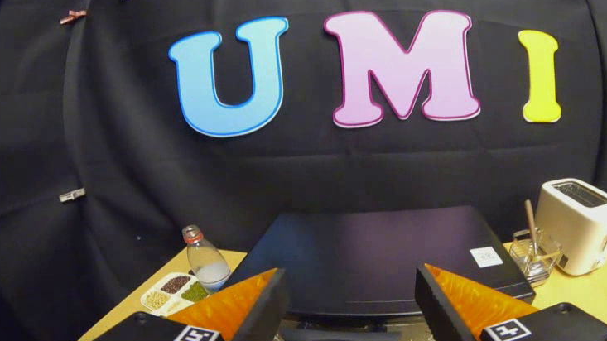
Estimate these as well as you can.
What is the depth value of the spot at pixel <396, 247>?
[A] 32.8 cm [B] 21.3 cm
A
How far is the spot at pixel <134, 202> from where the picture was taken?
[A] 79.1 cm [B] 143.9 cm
A
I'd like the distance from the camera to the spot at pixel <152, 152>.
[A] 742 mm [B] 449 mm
A
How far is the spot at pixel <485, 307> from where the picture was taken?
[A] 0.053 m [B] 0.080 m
B
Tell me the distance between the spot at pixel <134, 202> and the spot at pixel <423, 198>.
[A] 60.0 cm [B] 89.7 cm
B
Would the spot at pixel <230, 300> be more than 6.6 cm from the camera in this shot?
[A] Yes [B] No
A
